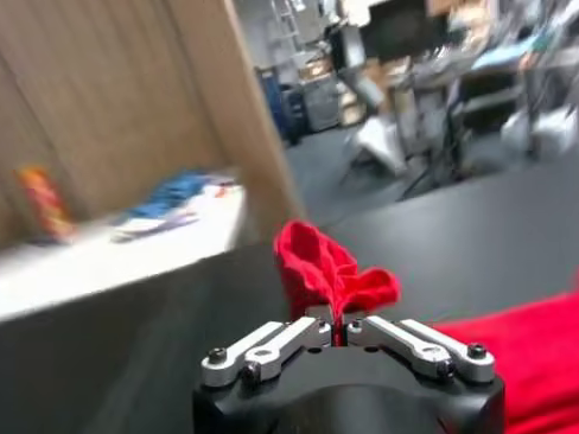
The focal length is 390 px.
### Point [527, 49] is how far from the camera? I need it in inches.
Depth: 64.8 inches.

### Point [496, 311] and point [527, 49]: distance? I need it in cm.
About 178.5 centimeters.

